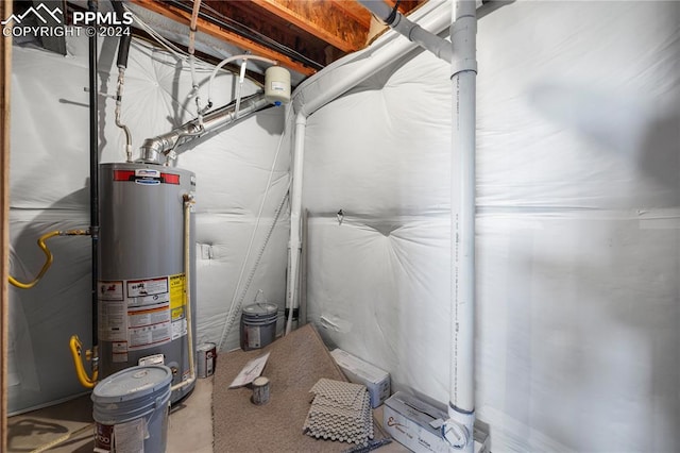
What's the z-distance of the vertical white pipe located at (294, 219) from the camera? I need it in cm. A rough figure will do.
Estimated at 243 cm.

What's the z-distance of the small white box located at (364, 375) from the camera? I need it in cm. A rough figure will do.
Estimated at 182 cm.

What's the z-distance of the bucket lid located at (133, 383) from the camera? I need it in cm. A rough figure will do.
Estimated at 137 cm.

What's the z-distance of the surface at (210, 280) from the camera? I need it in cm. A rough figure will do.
Estimated at 225 cm.

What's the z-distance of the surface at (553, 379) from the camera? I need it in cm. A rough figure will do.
Estimated at 127 cm.

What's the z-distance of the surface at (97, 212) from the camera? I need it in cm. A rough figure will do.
Estimated at 158 cm.

